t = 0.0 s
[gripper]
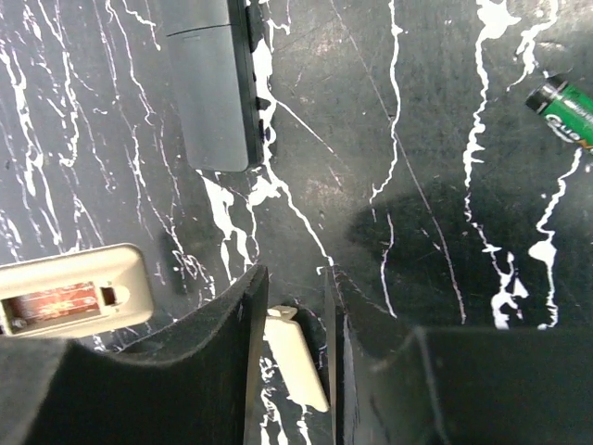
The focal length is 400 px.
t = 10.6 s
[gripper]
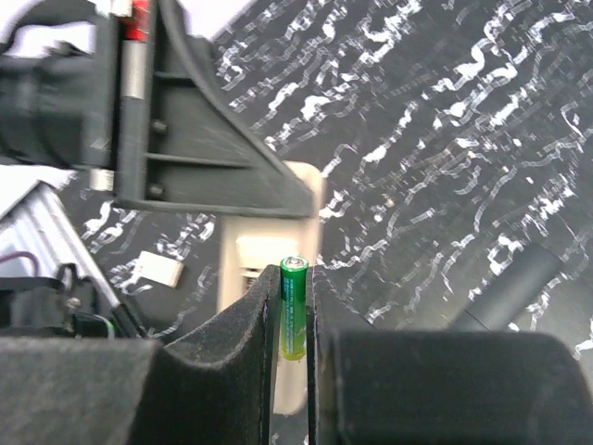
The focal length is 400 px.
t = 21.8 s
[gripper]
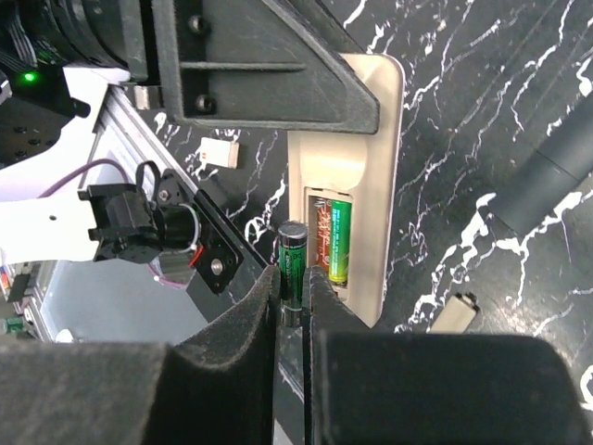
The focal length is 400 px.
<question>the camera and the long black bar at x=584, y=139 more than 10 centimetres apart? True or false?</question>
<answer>True</answer>
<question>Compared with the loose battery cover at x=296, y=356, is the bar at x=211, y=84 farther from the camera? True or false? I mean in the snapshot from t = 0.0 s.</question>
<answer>False</answer>
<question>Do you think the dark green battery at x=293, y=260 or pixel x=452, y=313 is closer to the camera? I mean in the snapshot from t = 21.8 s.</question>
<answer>The dark green battery at x=293, y=260</answer>
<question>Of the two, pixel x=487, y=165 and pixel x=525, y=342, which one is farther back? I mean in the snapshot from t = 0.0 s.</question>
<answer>Pixel x=487, y=165</answer>
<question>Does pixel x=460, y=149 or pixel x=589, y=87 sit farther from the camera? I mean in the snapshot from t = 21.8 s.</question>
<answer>Pixel x=460, y=149</answer>
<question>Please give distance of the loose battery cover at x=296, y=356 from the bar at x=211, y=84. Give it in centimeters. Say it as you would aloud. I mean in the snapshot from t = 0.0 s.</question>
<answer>Thirteen centimetres</answer>
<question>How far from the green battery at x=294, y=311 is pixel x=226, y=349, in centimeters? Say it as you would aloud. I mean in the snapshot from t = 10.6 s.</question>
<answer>Seven centimetres</answer>
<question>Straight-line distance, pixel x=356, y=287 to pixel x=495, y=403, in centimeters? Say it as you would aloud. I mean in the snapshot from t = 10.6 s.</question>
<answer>Forty centimetres</answer>
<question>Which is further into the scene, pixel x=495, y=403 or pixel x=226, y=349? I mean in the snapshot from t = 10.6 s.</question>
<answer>Pixel x=226, y=349</answer>
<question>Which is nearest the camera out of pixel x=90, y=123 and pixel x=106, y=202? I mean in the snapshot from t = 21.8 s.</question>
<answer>Pixel x=106, y=202</answer>
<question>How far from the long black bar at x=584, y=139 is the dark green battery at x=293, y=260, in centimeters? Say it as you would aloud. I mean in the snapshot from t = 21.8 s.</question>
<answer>Twenty-six centimetres</answer>
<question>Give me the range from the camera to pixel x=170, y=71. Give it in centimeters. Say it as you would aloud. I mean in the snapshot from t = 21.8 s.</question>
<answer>Sixteen centimetres</answer>
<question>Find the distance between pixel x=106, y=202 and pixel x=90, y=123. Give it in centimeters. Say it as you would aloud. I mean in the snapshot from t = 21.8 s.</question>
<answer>Thirty-four centimetres</answer>
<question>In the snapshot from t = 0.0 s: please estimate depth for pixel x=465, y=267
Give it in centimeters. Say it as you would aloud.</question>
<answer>Fourteen centimetres</answer>
